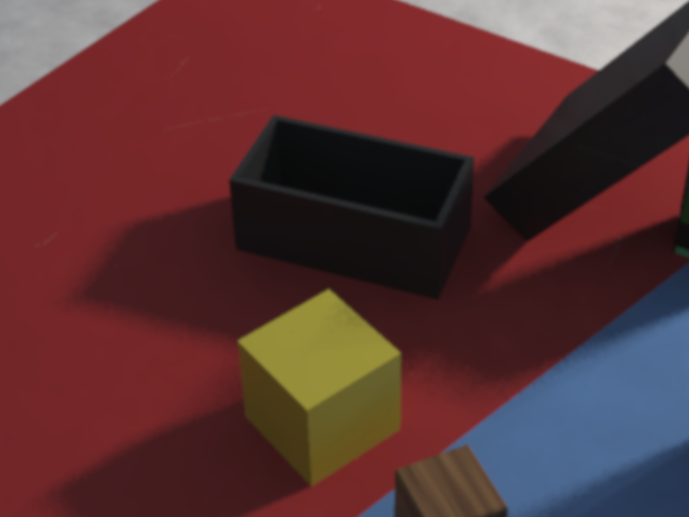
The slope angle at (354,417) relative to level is 90 degrees.
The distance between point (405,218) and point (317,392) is 0.131 m.
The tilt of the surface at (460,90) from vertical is 90 degrees.
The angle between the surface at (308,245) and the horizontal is 90 degrees.
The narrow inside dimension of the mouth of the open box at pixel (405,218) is 0.056 m.
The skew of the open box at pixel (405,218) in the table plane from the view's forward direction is 68 degrees.
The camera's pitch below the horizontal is 43 degrees.
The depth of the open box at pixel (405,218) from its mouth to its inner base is 0.050 m.
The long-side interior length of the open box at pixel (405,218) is 0.116 m.
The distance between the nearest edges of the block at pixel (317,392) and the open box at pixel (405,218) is 0.065 m.
